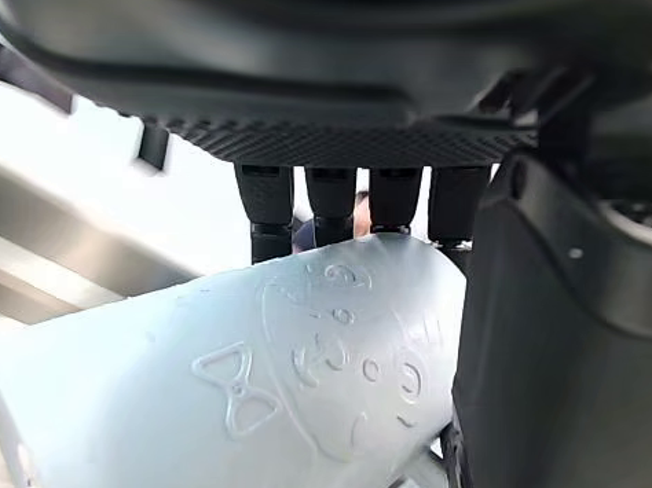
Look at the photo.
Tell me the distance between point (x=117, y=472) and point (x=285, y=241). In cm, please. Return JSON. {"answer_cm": 9.1}
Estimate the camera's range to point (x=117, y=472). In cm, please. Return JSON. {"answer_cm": 6.0}
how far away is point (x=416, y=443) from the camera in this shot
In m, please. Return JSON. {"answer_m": 0.081}
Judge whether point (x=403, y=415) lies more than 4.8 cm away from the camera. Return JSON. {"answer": true}
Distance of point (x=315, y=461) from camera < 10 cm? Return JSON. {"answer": true}
